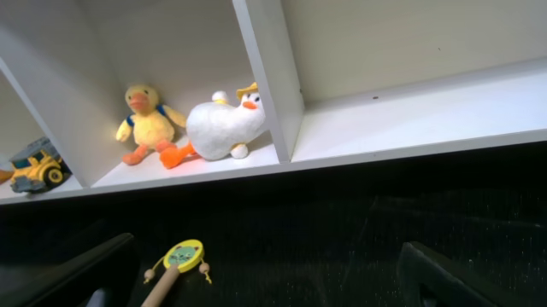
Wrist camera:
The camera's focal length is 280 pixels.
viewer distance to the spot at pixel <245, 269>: 29.0 cm
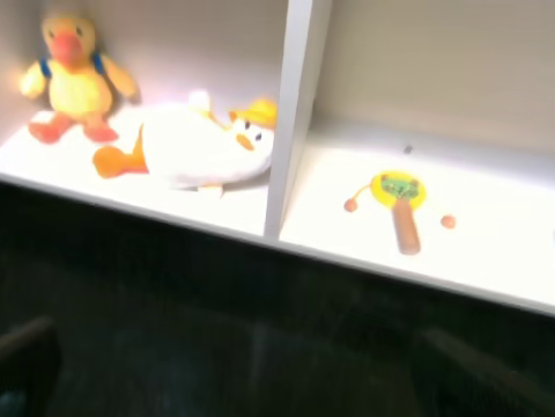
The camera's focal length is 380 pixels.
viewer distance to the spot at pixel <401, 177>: 33.8 cm
